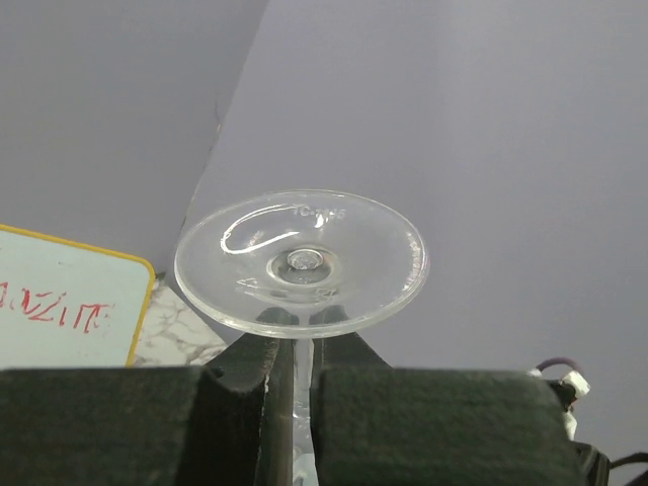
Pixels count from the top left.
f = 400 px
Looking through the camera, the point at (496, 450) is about 3.0 cm away.
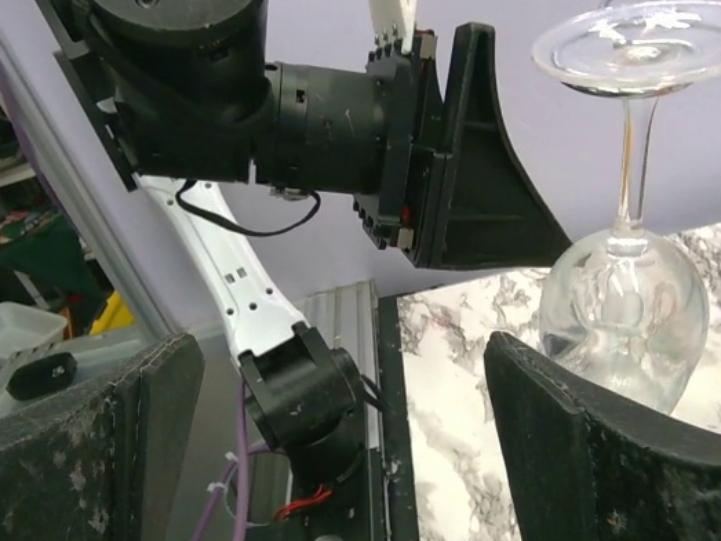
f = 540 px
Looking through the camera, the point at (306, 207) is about 67.6 cm away.
